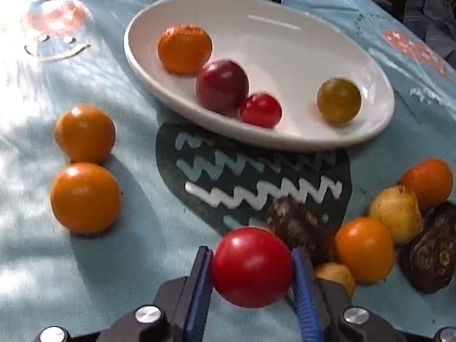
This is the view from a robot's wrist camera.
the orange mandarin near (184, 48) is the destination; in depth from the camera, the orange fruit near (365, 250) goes farther
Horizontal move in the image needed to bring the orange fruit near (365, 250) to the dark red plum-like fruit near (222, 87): left.
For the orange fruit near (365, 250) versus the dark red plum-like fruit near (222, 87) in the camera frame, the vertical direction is down.
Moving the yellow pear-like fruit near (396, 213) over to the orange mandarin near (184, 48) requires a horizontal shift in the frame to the left.
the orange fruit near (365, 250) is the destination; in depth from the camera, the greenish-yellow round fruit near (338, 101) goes closer
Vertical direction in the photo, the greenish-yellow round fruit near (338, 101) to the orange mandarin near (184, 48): up.
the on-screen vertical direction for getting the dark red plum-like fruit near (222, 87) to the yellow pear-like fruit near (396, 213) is down
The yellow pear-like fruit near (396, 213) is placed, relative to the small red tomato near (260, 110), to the right in this shot.
